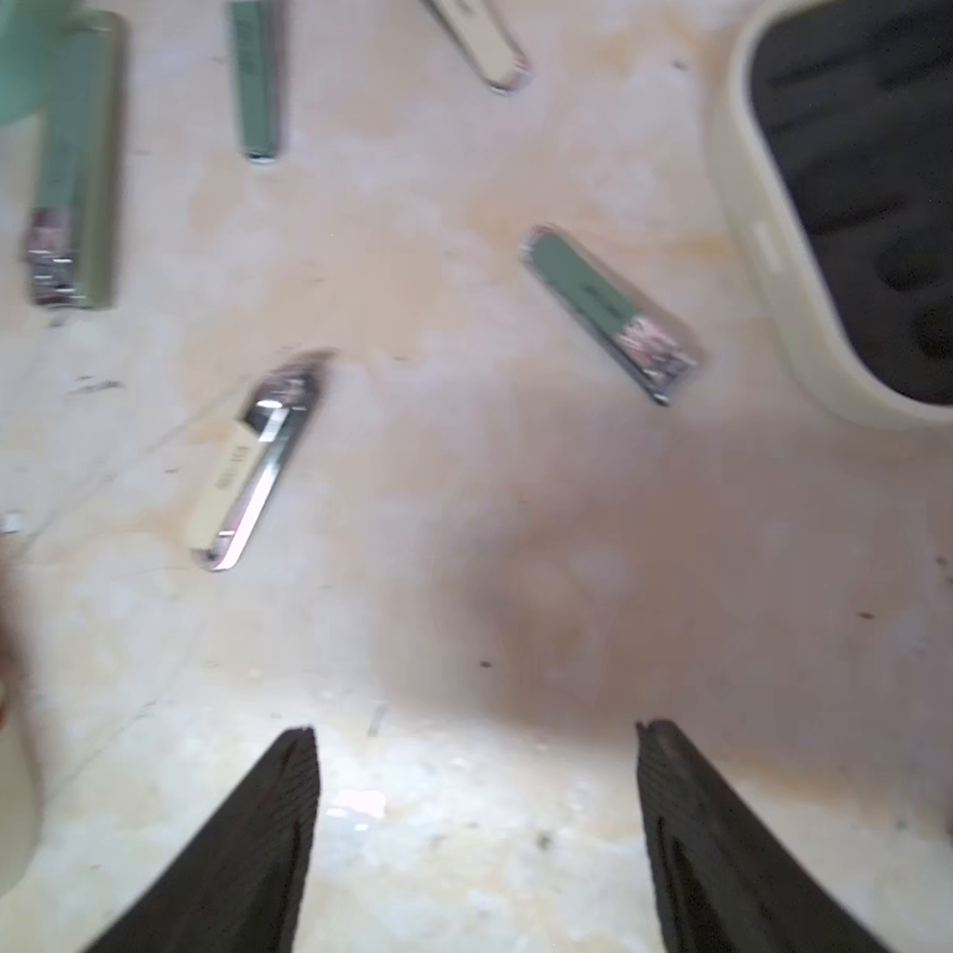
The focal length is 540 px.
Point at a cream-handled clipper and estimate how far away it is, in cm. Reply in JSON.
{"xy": [268, 428], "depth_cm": 15.0}
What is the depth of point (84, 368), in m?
0.160
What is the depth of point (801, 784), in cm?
13.5
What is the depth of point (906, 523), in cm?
13.8
